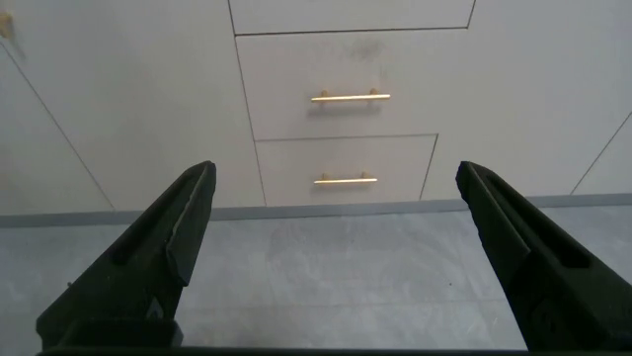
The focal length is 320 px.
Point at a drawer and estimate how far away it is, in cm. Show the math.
Position in the image: (391, 158)
Edge pixels: (262, 174), (426, 167)
Apparent size = √((426 - 262)² + (174 - 167)²) = 164 px
True size ≈ 38.7 cm
Distance from the camera = focal length × true size / apparent size = 320 × 38.7 / 164 = 75.5 cm
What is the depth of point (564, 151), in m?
0.747
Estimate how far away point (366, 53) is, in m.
0.570
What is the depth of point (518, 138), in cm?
71.0
